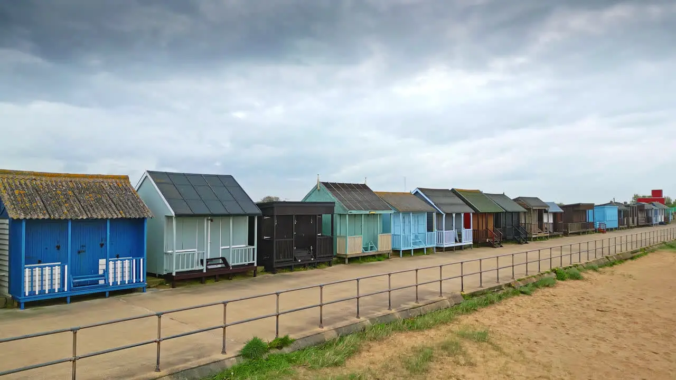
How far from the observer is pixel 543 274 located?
18672mm

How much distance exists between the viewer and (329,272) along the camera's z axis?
1889 cm

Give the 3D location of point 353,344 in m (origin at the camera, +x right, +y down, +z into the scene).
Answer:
(0.32, 3.29, 9.27)

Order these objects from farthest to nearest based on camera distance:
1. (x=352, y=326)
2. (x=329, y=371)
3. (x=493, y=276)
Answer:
(x=493, y=276) → (x=352, y=326) → (x=329, y=371)

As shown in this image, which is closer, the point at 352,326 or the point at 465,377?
the point at 465,377

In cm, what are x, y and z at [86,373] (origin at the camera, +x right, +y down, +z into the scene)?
(-410, 300, 712)

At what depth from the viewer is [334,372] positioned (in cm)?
809

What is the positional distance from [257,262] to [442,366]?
466 inches

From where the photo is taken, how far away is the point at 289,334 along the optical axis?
30.9ft

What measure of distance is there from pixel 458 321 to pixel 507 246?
829 inches

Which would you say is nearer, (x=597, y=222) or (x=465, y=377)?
(x=465, y=377)

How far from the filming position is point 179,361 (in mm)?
7754

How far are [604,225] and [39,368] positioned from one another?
54.0 meters

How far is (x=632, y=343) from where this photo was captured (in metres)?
11.2

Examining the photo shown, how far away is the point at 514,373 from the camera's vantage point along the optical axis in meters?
8.79

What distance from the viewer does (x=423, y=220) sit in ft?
89.3

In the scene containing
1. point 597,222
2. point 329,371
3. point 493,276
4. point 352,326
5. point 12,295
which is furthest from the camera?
point 597,222

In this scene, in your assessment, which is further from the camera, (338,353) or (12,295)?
(12,295)

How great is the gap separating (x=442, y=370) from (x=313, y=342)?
265 centimetres

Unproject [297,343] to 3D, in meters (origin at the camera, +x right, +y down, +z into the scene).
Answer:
(-0.82, 3.12, 8.88)

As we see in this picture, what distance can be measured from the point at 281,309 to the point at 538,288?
34.6ft

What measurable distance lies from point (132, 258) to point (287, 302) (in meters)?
5.36

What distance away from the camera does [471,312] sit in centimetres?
1281
